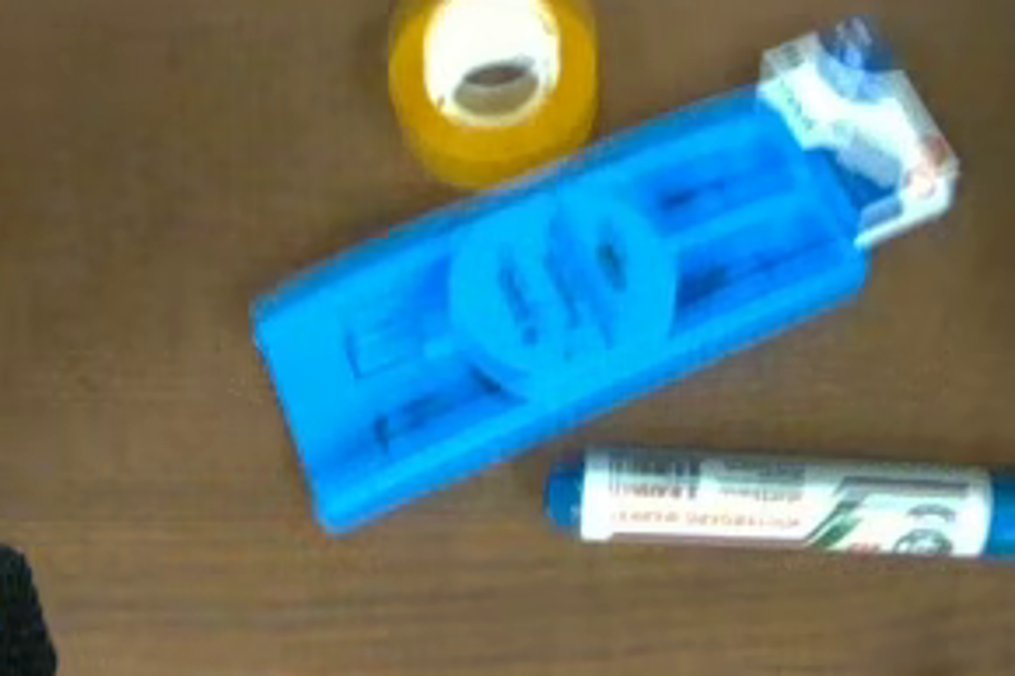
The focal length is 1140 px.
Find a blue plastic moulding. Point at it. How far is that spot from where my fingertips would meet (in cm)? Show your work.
Where the fingertips would meet: at (601, 601), depth ≈ 9.5 cm
Blue plastic moulding: at (568, 288), depth ≈ 27.1 cm
Ahead = object depth − fingertip depth = 27.1 − 9.5 = 17.6 cm
Right of the fingertips ≈ -1.0 cm
Down from the fingertips ≈ -1.2 cm
Distance = √(ahead² + right² + down²) = √(17.6² + (-1.0)² + (-1.2)²) = 17.7 cm
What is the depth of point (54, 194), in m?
0.311
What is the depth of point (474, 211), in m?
0.282
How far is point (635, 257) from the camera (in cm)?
27.4
